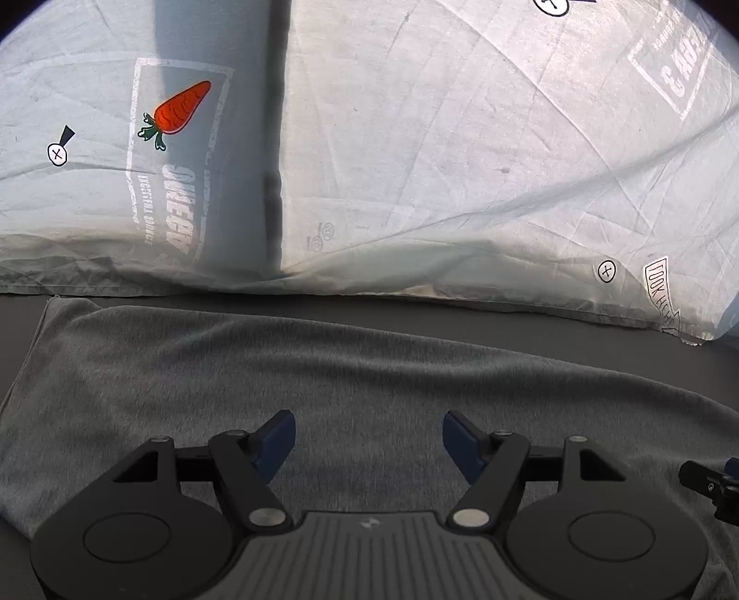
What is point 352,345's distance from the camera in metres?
0.278

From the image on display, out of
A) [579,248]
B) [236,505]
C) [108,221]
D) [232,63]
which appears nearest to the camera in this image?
[236,505]

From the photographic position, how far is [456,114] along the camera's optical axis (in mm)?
201

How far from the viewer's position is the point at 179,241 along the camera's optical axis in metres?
0.285

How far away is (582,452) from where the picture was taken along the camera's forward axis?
8.1 centimetres

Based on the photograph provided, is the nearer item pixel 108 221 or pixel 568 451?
pixel 568 451

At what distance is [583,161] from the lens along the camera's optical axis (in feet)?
0.743

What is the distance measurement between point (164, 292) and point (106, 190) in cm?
12.0

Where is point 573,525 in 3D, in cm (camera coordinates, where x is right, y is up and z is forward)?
(4.0, -3.8, 5.0)

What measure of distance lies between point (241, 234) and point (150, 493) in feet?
0.823

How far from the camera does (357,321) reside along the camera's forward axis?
0.976 ft

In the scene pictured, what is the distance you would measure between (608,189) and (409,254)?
21.5 centimetres

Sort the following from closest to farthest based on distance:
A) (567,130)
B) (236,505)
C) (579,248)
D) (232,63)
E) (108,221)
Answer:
1. (236,505)
2. (232,63)
3. (567,130)
4. (108,221)
5. (579,248)

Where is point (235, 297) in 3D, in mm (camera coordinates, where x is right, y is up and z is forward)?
(-122, 33, 294)

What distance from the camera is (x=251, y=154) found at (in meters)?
0.216

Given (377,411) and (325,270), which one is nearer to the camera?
(377,411)

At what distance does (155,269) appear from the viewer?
0.899 feet

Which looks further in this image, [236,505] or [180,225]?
[180,225]

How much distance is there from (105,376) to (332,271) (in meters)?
0.220

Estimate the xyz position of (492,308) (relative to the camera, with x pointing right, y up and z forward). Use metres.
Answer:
(0.126, 0.026, 0.331)

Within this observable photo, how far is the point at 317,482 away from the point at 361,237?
0.193 metres

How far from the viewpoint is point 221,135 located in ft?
0.665

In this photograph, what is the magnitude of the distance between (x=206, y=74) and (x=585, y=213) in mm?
354
